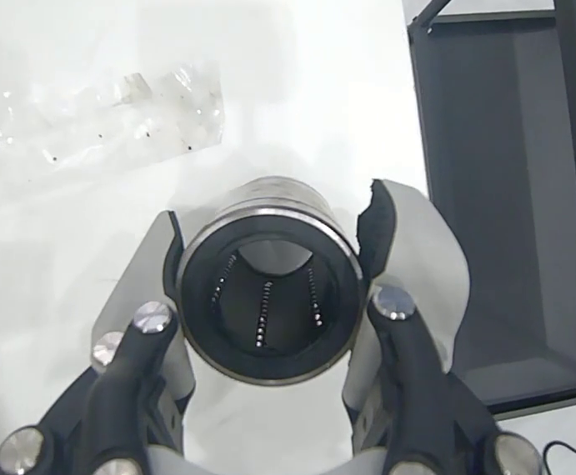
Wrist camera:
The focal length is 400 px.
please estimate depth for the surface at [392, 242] around 9.9 cm
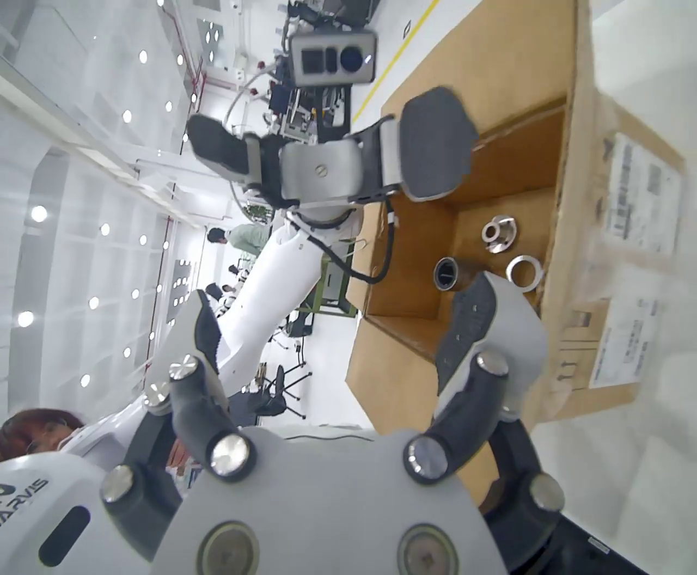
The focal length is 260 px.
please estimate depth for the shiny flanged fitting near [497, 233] around 37.1 cm
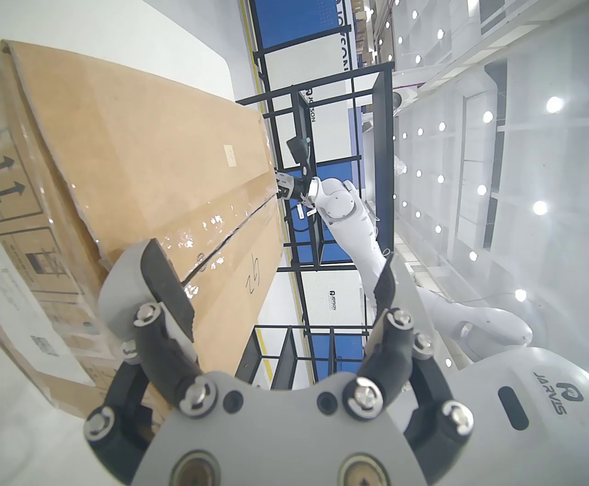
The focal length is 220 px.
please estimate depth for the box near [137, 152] around 11.0 cm
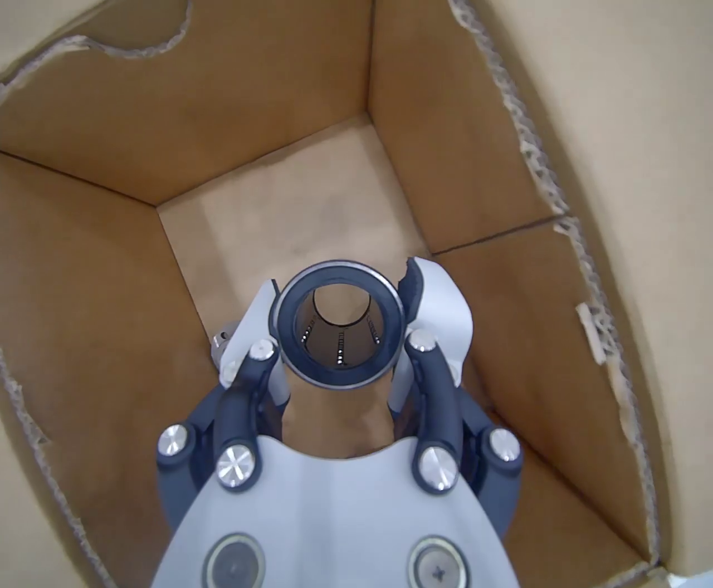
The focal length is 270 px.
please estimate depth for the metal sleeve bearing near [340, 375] around 10.6 cm
